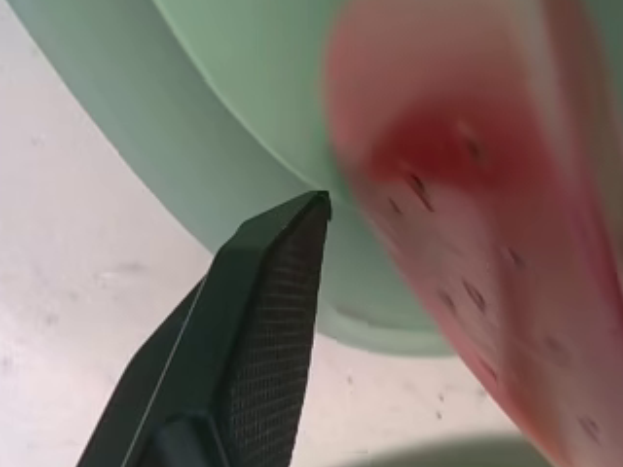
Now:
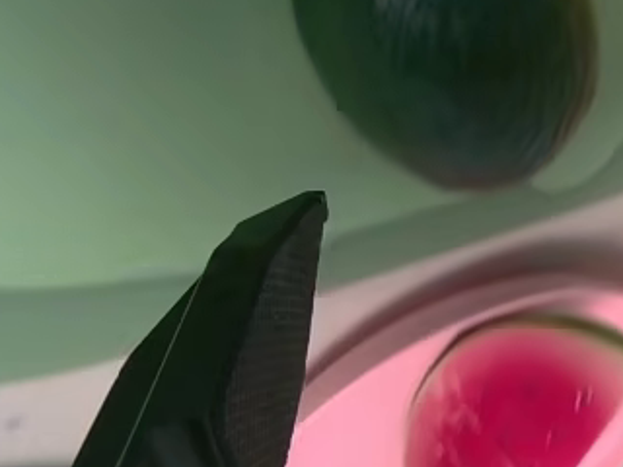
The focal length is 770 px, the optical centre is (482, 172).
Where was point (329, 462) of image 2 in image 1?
out of view
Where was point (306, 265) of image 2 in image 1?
on the gripper
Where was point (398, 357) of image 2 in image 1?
out of view
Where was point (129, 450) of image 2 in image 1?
on the gripper
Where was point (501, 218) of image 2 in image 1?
out of view
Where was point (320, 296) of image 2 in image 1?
out of view
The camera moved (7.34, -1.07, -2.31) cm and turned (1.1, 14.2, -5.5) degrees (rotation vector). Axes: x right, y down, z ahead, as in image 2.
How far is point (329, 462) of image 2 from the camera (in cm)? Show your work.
In image 1: out of view, so can't triangulate
Depth by eye ≈ 26.5 cm
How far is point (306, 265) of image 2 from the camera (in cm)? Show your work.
In image 1: it moves with the camera, so can't triangulate
Depth by eye ≈ 11.8 cm
